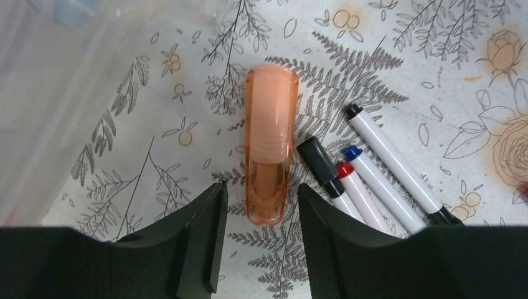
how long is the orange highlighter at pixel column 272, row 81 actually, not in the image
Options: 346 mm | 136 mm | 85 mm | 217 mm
85 mm
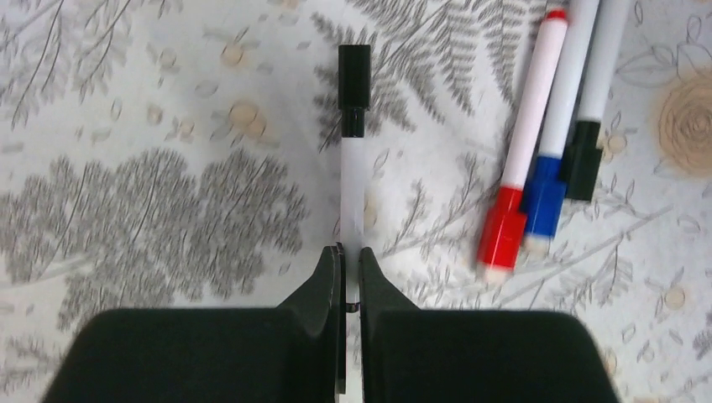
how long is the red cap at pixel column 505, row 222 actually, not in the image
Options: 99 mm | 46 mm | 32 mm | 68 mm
32 mm
